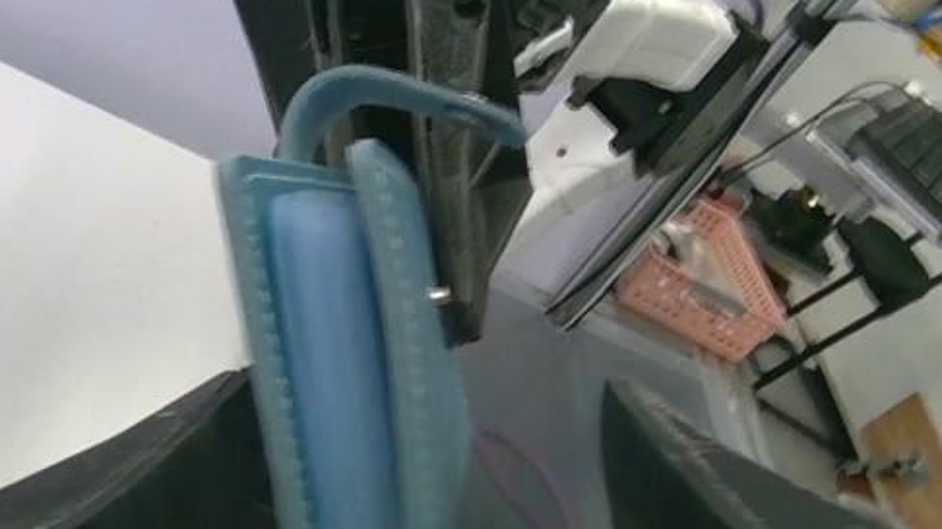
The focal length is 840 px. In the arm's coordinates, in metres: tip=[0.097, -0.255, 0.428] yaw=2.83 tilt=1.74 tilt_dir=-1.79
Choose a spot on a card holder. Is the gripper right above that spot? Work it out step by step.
Card holder: pixel (359, 390)
Spot straight below the gripper: below the image
Gap right in the image ≈ -0.019 m
Gap up in the image ≈ -0.023 m (as if seen from straight overhead; perspective puts the point's pixel above the landing spot)
Image right, in the arm's axes = (cos(yaw), sin(yaw)) = (cos(2.83), sin(2.83)) = (-0.952, 0.307)
Image up, in the arm's axes = (-sin(yaw), cos(yaw)) = (-0.307, -0.952)
Move = gap right × image right + gap up × image up = -0.019 × (-0.952, 0.307) + (-0.023) × (-0.307, -0.952) = (0.025, 0.016) m
New position = tip + move = (0.097, -0.255) + (0.025, 0.016) = (0.122, -0.239) m
Distance to move = √(0.025² + 0.016²) = 0.030 m
Lined up (within 0.02 m)? 0.030 ≥ 0.02, so no
